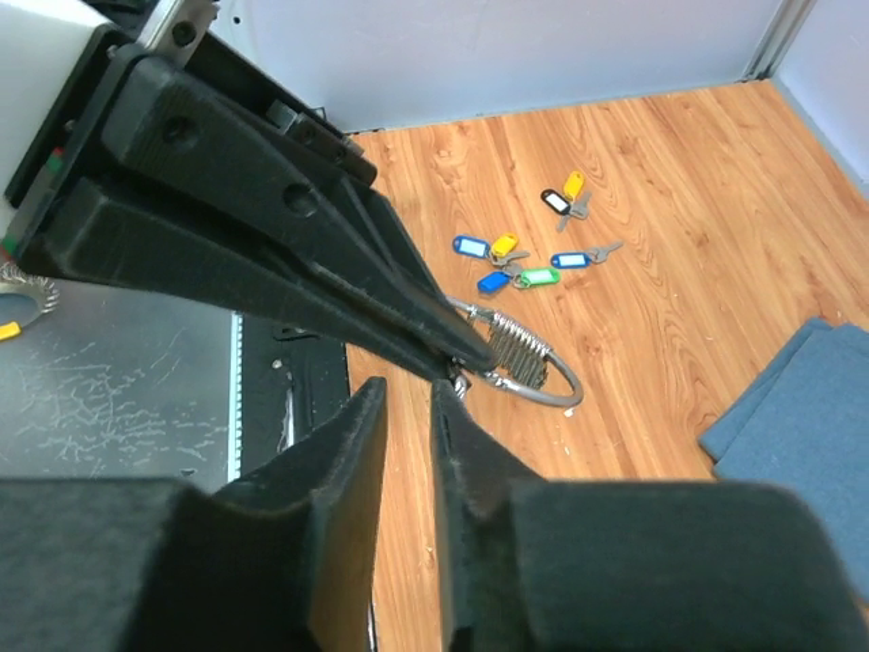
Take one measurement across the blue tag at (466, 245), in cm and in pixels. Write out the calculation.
Physical span ≈ 4.5 cm
Edge pixels: (453, 242), (487, 250)
Span in the image = √((487 - 453)² + (250 - 242)²) = 35 px
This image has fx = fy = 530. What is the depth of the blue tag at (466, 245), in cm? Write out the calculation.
Depth = focal length × physical span / span in the image = 530 × 4.5 / 35 = 68.1 cm
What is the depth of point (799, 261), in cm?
65.2
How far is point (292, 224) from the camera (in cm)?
13.8
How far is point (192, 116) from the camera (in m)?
0.114
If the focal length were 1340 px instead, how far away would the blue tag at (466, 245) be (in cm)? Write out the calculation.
Depth = focal length × physical span / span in the image = 1340 × 4.5 / 35 = 172.3 cm
